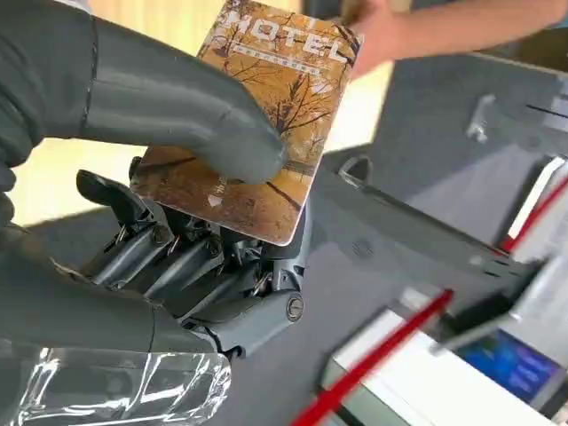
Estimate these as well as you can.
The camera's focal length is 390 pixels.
> Tell me the distance from the camera to the spot at [357, 399]. Measure in m.
~3.12 m
> How much deeper does the spot at [328, 339] sit in the image than the spot at [392, 19], in m?
~2.70 m
> Compare the spot at [459, 285] with the spot at [275, 388]: which one is closer to the camera?
the spot at [459, 285]
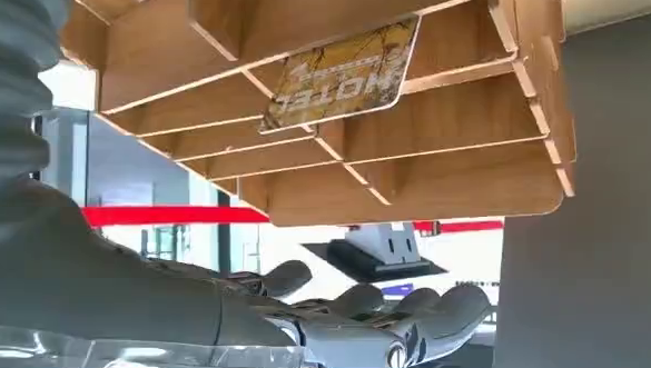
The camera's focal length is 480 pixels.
> Tell me the distance from the camera to the rack at pixel [423, 172]. Measure in m.
~0.28 m
> Compare the yellow patterned card at pixel [345, 76] with the spot at [555, 196]: which one is closer to the camera?
the yellow patterned card at pixel [345, 76]
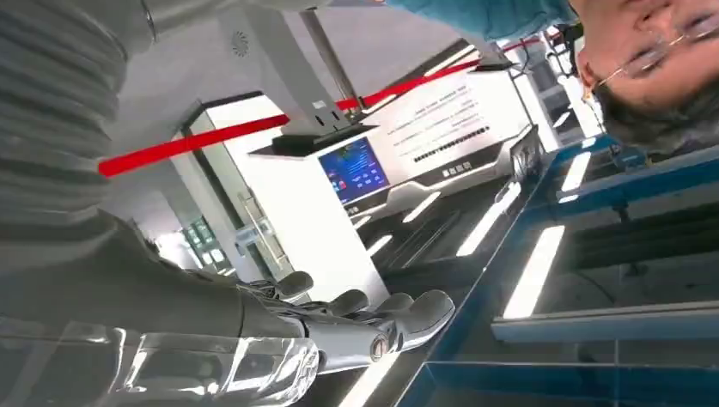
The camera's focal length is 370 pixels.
> Tell me the distance from the camera to the info kiosk screen at pixel [356, 168]. Measure in m.
~7.23 m
> Compare the spot at [358, 69] with the spot at [264, 170]: which one is closer to the camera?
the spot at [264, 170]
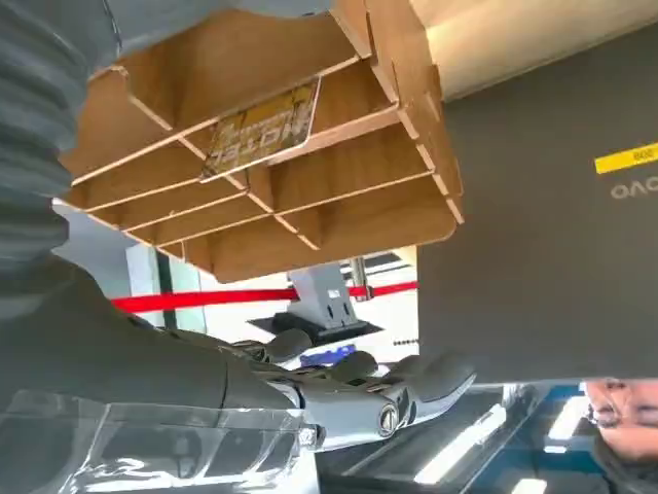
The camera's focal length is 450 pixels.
> Tell me the distance from the camera to the rack at pixel [340, 211]. Measure in m.
~0.31 m
> Compare the spot at [224, 204] with the yellowish printed card at pixel [263, 128]: which one is closer to the camera?
the yellowish printed card at pixel [263, 128]
